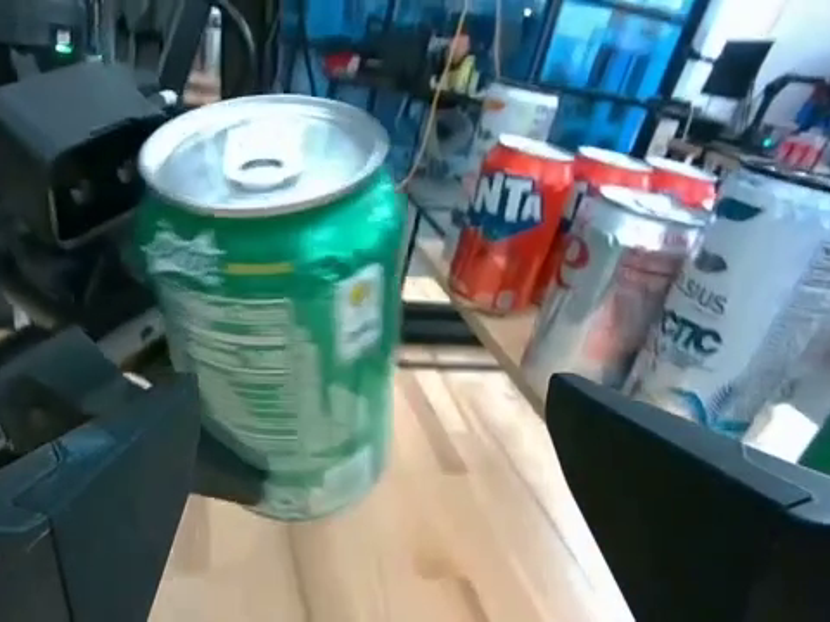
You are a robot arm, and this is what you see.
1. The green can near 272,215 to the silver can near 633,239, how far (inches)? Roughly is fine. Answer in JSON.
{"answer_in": 9}
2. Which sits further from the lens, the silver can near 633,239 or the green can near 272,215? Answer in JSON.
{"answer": "silver can"}
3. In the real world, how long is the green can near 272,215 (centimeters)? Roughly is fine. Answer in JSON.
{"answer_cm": 12}
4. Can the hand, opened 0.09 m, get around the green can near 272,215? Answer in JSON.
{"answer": true}
